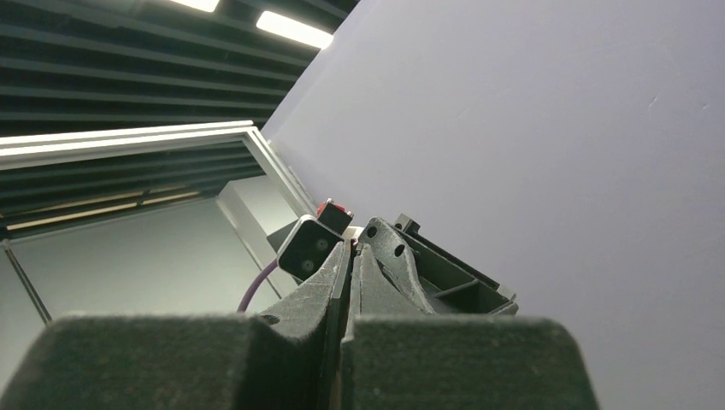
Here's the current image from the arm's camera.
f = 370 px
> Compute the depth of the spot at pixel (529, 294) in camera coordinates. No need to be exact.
60 centimetres
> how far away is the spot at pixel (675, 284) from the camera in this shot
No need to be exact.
50 centimetres
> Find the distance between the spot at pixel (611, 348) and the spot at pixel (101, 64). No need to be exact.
268 centimetres
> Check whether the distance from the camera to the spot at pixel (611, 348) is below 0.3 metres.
no
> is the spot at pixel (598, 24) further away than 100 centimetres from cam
no
